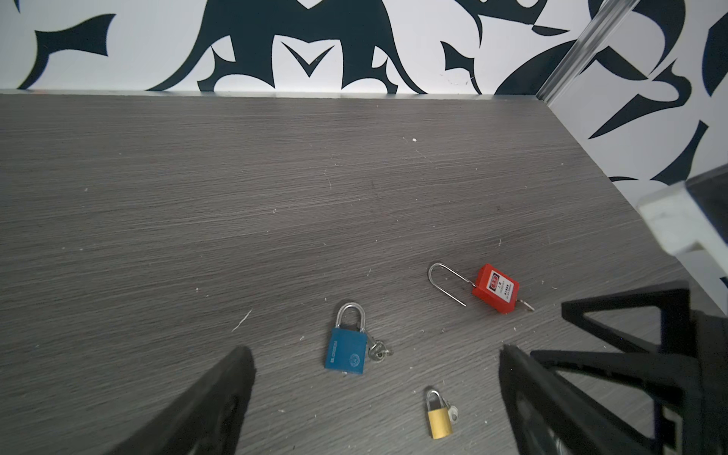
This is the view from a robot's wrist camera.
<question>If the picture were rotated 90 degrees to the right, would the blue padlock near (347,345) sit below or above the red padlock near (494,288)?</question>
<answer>above</answer>
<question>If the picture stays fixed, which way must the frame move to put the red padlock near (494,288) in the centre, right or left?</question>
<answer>right</answer>
